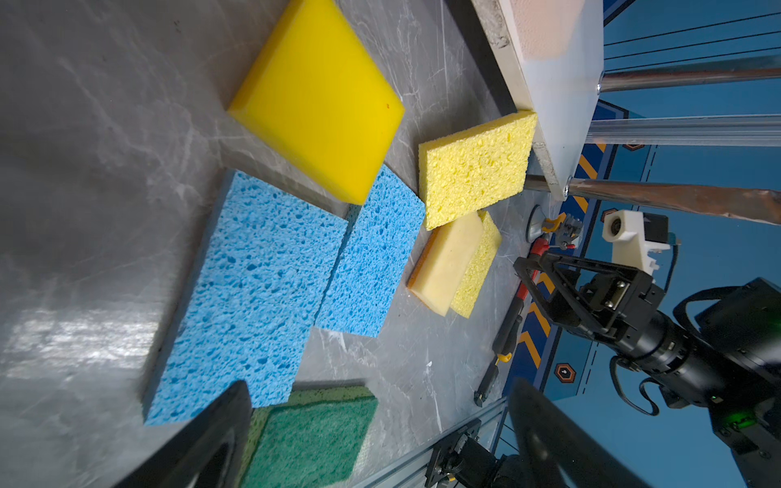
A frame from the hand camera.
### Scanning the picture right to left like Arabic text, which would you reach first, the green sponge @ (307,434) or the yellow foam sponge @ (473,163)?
the yellow foam sponge

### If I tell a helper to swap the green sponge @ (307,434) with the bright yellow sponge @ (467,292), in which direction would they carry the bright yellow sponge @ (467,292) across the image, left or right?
left

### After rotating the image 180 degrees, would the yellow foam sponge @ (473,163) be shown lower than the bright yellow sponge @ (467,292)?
yes

